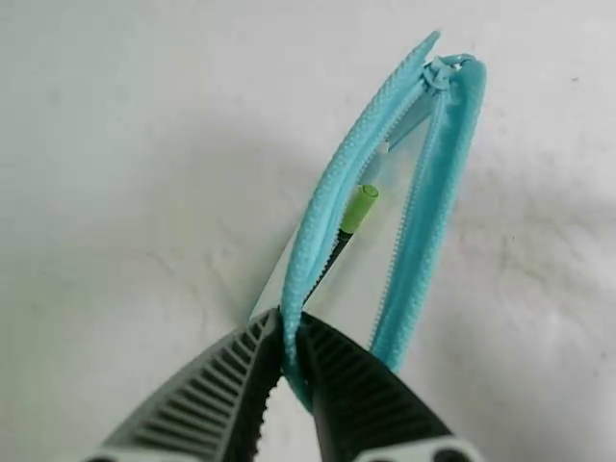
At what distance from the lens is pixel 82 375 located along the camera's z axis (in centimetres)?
30.6

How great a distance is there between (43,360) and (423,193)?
29.9cm

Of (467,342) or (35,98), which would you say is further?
(35,98)

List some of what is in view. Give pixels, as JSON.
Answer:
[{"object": "pouch", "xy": [424, 192]}]

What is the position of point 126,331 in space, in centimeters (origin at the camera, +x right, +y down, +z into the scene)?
(-13.0, 7.0, 31.1)

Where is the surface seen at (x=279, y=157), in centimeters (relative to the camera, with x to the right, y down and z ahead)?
(-2.2, -5.8, 33.5)

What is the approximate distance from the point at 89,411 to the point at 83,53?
286mm

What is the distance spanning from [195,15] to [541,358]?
37.4cm

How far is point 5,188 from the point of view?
0.345m

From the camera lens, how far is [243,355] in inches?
4.43

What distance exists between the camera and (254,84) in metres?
0.351

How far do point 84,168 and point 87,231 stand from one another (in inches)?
2.03

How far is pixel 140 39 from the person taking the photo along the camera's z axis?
369 millimetres

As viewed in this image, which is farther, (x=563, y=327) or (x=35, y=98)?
(x=35, y=98)

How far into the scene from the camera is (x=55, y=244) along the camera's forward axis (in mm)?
331

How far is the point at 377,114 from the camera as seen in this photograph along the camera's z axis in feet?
0.454

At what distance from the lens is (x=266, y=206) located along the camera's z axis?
1.070 ft
